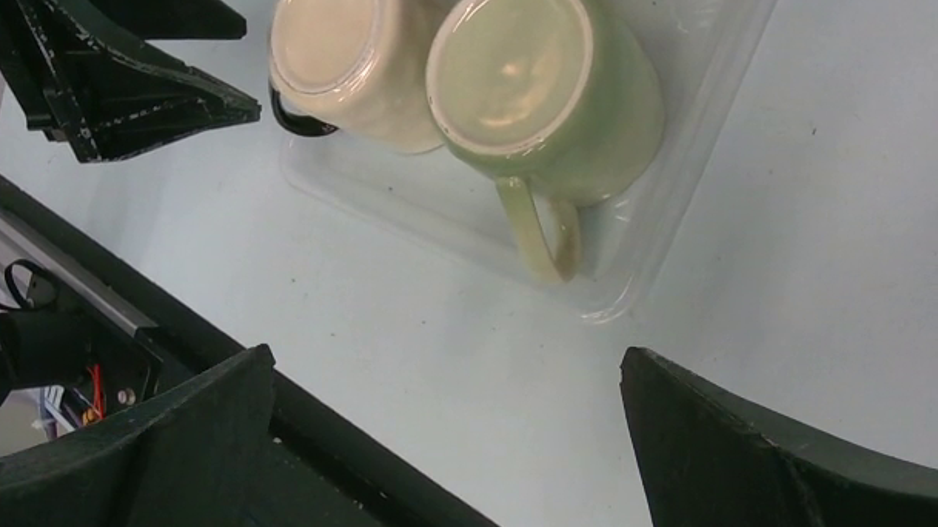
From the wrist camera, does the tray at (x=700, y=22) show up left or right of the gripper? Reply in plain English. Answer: Relative to my fingers, the tray at (x=700, y=22) is on my right.
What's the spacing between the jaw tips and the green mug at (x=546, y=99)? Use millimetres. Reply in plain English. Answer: The Euclidean distance from the gripper fingertips to the green mug at (x=546, y=99) is 120mm.
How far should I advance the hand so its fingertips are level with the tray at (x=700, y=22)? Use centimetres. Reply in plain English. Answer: Along where the gripper points, the separation between its tips and the tray at (x=700, y=22) is 19.1cm.
